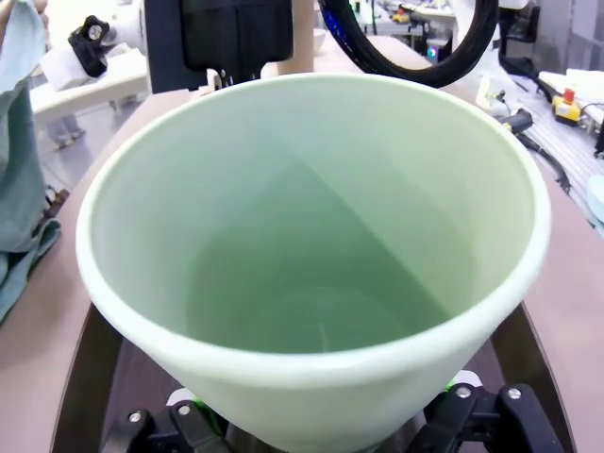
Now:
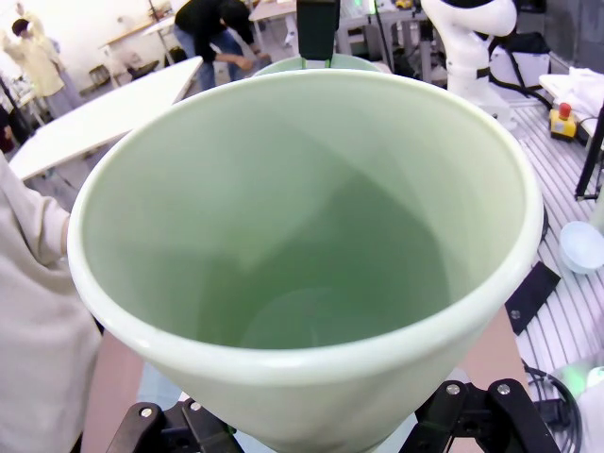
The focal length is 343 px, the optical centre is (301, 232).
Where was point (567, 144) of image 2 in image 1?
[571, 128]
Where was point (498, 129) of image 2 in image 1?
on the gripper
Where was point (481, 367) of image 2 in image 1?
[576, 258]
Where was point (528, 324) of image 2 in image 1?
hidden
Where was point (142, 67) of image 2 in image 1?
hidden
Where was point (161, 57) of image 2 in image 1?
hidden
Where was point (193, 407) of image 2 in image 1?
on the gripper
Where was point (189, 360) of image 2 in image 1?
on the gripper
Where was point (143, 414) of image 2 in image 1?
on the gripper
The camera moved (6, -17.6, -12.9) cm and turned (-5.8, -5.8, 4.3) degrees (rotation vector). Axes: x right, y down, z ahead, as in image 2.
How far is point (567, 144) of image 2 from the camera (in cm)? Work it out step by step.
Same point in image 1: (571, 128)
Lens distortion: too large to triangulate
Depth ≈ 73.8 cm
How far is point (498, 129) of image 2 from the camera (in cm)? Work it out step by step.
Same point in image 1: it moves with the camera, so can't triangulate
Depth ≈ 7.1 cm
